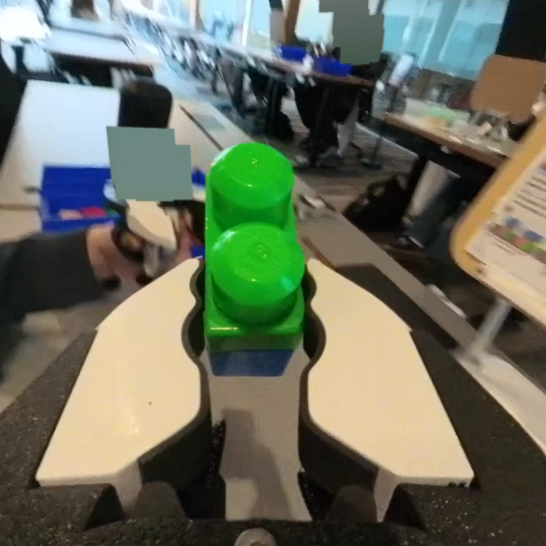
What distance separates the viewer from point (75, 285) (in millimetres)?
421

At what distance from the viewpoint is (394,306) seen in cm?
66.9

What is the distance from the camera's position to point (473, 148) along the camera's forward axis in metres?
1.848

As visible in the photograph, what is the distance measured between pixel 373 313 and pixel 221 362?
58 mm

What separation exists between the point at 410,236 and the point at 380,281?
5.655 ft

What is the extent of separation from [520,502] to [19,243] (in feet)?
1.601

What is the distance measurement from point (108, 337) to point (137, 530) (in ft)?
0.160

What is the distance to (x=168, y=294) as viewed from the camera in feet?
0.342

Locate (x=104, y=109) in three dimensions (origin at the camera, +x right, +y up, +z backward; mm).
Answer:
(-639, 610, -1432)

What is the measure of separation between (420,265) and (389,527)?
8.163 ft

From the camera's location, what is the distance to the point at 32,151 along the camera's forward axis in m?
0.954

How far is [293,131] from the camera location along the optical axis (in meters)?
4.887

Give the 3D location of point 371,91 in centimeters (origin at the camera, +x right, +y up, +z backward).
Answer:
(90.3, 167.0, -365.9)

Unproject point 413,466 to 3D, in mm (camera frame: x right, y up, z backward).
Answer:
(23, -32, -62)

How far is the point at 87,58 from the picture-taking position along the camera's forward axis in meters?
2.449

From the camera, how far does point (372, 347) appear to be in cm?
8.8

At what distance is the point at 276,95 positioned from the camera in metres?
4.289
